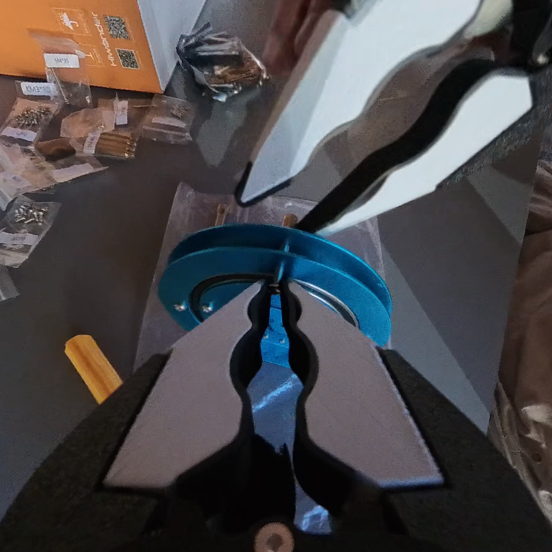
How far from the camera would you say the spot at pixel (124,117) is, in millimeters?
351 millimeters.
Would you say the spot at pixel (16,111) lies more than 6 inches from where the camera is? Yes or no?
Yes.
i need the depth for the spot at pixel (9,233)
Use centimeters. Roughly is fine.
28 centimeters.
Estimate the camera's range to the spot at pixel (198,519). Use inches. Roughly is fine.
2 inches.
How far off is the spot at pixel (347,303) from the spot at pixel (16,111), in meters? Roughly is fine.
0.37 meters.
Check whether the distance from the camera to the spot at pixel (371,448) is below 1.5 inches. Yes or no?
No.
